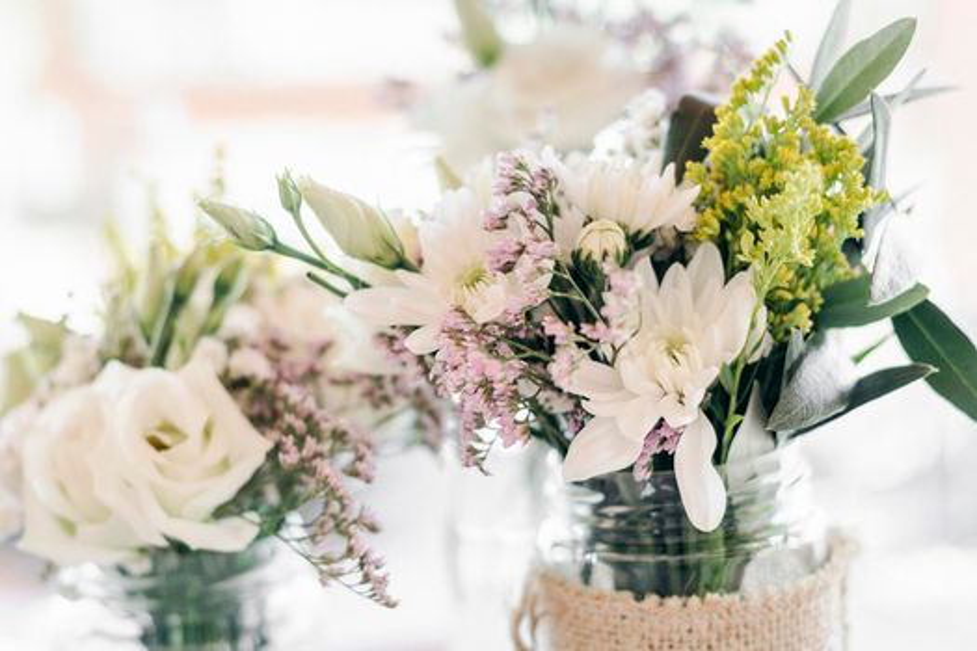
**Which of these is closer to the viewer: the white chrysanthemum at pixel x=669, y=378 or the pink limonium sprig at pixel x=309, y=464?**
The white chrysanthemum

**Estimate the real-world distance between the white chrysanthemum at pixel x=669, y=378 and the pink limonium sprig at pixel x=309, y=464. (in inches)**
5.2 inches

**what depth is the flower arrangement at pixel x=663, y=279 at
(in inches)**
20.8 inches

